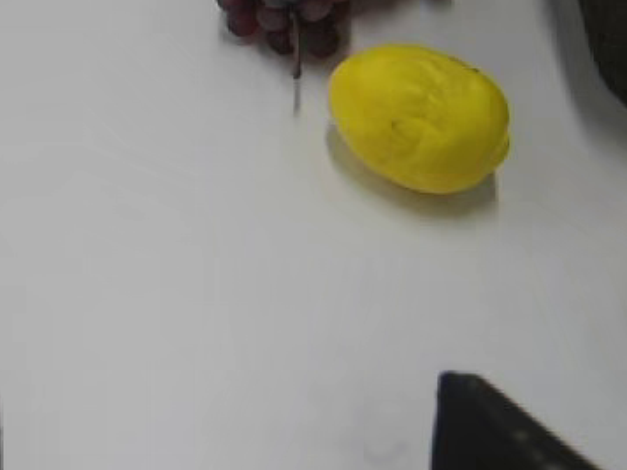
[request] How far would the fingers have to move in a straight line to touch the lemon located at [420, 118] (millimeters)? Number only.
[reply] 283
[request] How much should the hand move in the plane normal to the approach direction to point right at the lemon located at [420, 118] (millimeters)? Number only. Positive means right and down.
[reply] (93, 24)
